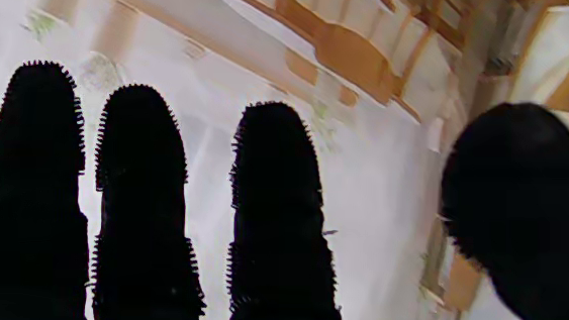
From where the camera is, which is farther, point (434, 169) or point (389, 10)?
point (434, 169)

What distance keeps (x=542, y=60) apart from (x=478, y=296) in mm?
436

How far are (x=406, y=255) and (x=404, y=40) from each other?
0.319m

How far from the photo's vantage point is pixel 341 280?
769 mm

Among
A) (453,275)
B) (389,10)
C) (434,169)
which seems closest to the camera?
(389,10)

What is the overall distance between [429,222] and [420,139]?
14.4 centimetres

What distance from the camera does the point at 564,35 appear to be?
1.097 m

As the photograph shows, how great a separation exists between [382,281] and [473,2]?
0.423 meters

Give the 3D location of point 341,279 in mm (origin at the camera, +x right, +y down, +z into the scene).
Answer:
(65, 150, 768)

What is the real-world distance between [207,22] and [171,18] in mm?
44

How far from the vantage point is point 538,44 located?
1.062 metres

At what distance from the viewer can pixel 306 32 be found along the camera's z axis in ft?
2.066

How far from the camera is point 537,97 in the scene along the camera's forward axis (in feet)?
3.660

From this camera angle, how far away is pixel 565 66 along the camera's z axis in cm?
113.1

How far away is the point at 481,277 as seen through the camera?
3.774ft

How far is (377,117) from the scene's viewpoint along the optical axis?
766mm

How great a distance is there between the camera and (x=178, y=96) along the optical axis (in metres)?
0.509

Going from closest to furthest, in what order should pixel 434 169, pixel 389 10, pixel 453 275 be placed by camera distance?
pixel 389 10 < pixel 434 169 < pixel 453 275

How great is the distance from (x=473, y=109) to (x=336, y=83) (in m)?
0.362

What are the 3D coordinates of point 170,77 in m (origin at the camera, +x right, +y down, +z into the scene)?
(-0.104, -0.076, 0.499)

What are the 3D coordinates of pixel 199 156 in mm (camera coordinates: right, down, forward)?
(-84, -3, 543)

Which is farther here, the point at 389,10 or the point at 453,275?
the point at 453,275
